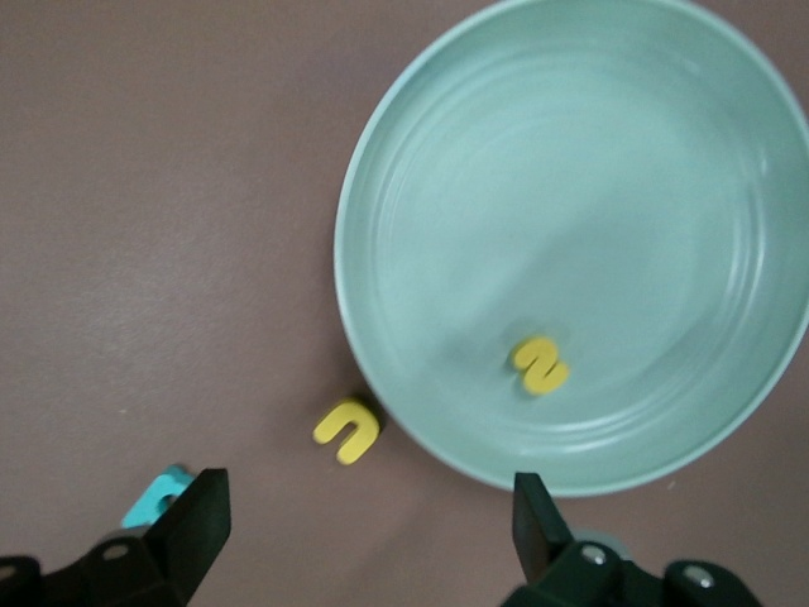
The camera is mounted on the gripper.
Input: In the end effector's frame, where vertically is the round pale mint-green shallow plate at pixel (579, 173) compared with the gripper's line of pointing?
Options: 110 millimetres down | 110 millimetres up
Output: 110 millimetres up
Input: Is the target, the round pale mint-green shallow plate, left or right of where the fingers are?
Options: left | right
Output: right
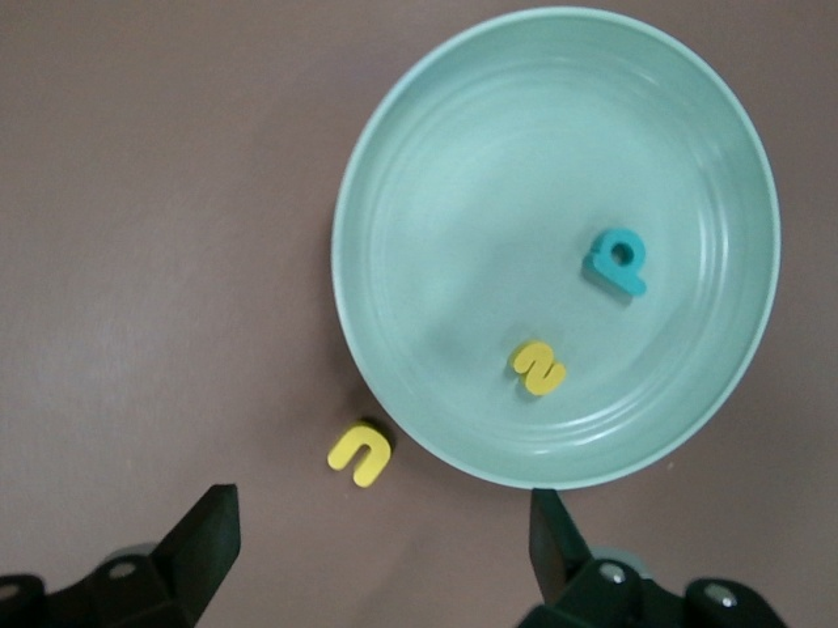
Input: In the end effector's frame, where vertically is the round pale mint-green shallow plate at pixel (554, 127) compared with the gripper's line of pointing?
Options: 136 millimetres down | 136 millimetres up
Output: 136 millimetres up
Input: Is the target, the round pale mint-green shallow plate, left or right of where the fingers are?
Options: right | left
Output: right
